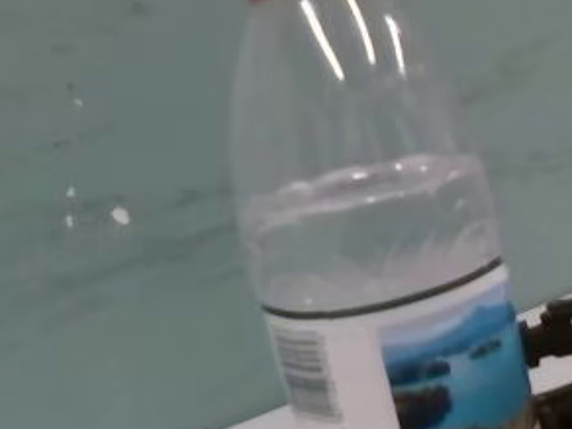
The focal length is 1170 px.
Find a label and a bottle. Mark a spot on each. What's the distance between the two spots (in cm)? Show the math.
Label: at (412, 394), depth ≈ 28.7 cm
Bottle: at (363, 200), depth ≈ 27.8 cm
Offset across the image ≈ 4.8 cm
Depth offset = 28.7 - 27.8 = 0.9 cm
Total distance = sqrt(offset across the image^2 + depth offset^2) = sqrt(4.8^2 + 0.9^2) = 4.9 cm
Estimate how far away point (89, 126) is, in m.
0.564
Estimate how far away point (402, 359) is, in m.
0.284
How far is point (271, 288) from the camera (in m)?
0.300
